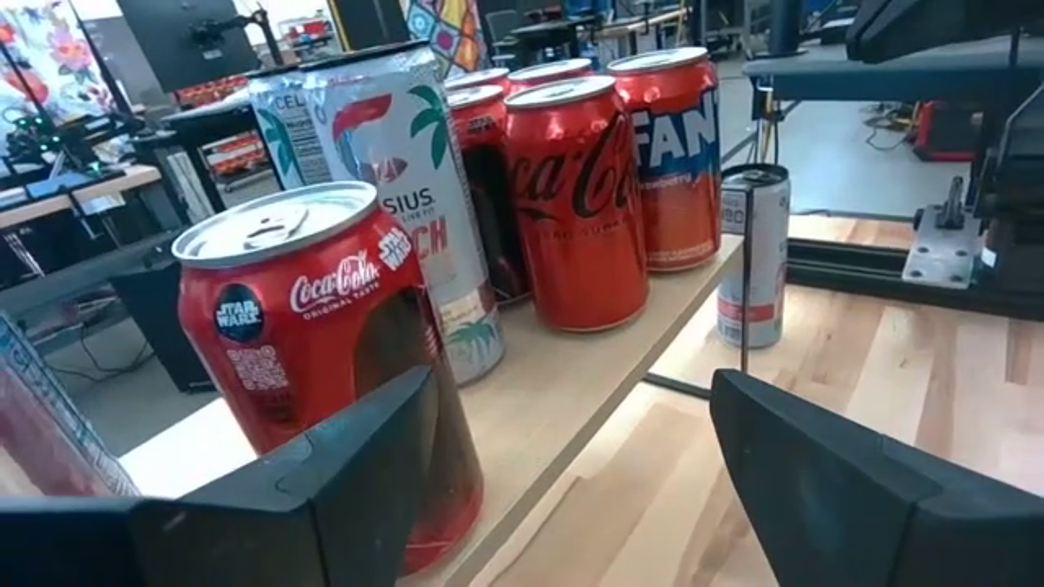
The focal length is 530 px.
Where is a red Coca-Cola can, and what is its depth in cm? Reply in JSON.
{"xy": [318, 353], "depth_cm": 13.0}
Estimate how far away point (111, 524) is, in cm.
3.5
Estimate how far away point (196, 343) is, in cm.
13.3
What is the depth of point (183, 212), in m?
2.482
